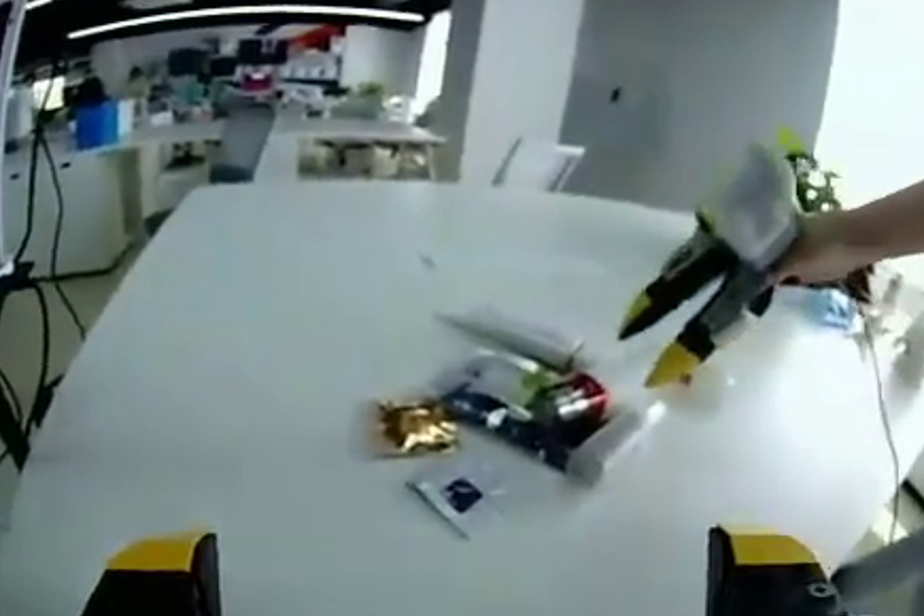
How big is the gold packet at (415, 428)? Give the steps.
Real size: about 6.1 cm
Endpoints: (377, 428), (455, 428)
Size in the image = 455 - 377 = 78 px
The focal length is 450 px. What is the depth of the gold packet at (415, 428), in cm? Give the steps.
Distance = focal length * real size / size in the image = 450 * 6.1 / 78 = 35.2 cm
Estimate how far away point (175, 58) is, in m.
3.829
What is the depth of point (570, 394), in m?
0.352
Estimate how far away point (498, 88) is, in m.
2.479
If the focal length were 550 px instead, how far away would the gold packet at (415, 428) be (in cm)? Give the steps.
Distance = focal length * real size / size in the image = 550 * 6.1 / 78 = 43.0 cm
